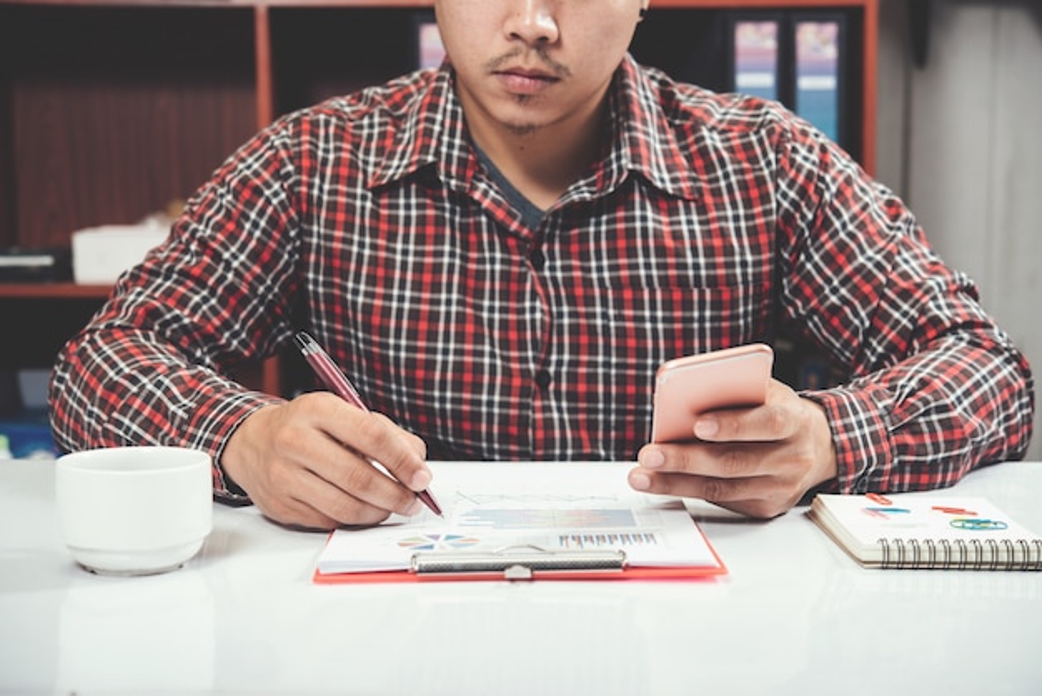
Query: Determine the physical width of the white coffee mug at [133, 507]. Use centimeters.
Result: It's about 8.2 cm across.
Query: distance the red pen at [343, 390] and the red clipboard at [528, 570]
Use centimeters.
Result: About 17.4 cm apart.
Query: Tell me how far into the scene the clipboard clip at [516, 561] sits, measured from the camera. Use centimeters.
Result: Roughly 85.6 cm from the viewpoint.
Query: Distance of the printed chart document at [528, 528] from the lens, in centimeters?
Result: 92.3 cm, roughly.
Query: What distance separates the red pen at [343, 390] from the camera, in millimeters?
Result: Somewhere near 951 mm.
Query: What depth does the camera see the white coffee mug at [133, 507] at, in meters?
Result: Estimated at 0.850 m.
